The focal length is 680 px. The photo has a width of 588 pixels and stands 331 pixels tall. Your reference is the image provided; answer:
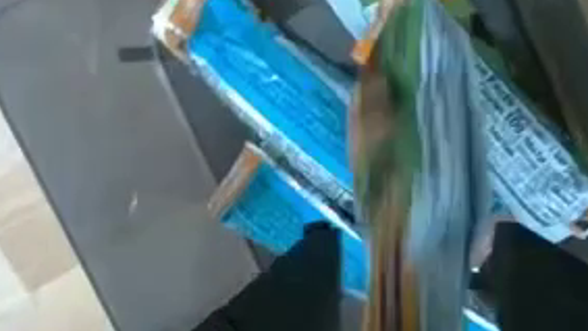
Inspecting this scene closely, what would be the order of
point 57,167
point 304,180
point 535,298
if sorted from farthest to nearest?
point 57,167
point 304,180
point 535,298

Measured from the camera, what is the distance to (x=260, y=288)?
82mm

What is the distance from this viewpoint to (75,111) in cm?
25.4

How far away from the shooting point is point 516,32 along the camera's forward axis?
8.68 inches

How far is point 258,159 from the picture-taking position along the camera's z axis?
228 millimetres

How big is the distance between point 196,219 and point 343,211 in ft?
0.214

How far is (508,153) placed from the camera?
196 millimetres

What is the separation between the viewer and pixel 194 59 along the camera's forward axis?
215mm

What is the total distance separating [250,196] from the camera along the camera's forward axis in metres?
0.232

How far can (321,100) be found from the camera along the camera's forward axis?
0.204 meters

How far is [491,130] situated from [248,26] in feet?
0.264

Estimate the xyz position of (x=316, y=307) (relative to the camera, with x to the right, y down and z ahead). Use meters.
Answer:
(0.003, 0.016, 0.077)

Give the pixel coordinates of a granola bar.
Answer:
[410,169]

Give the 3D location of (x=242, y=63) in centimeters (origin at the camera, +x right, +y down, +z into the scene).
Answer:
(-1.5, -3.1, 20.9)

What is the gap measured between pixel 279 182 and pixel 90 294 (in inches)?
3.71

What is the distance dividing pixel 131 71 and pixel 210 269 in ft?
0.253

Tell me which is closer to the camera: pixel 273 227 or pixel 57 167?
pixel 273 227
